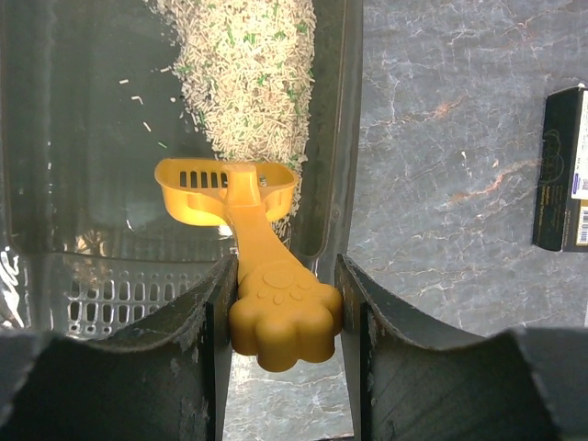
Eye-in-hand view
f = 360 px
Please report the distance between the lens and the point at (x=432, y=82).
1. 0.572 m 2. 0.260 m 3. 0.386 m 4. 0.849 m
3.
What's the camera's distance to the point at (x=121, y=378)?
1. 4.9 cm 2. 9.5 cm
1.
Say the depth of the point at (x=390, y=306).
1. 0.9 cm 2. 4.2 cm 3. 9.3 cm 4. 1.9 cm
3.
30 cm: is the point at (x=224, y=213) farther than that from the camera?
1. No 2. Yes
1.
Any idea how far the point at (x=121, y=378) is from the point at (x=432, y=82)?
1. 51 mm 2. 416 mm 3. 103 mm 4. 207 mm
2.
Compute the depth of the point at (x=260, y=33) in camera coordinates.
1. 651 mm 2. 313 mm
2.
